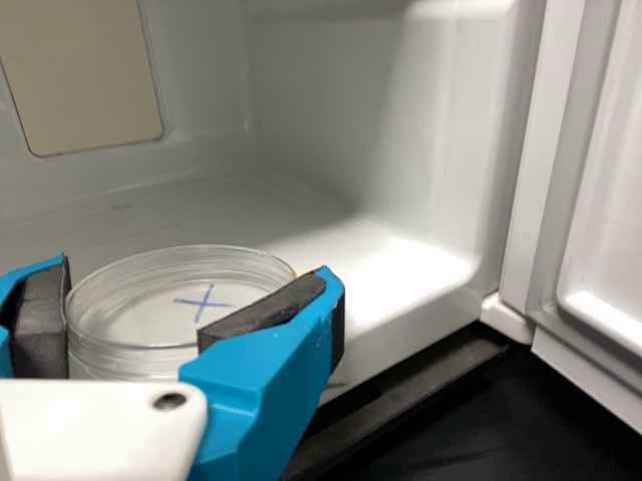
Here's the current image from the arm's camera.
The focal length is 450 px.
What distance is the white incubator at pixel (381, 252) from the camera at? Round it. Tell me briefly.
27 centimeters from the camera.

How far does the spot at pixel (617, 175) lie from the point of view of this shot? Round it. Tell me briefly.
The camera is 17 centimeters from the spot at pixel (617, 175).

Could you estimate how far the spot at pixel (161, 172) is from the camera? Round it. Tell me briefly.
It's roughly 39 centimeters from the lens.

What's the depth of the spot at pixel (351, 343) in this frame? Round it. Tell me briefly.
Roughly 20 centimeters.

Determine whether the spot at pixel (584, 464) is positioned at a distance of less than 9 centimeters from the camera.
Nope.

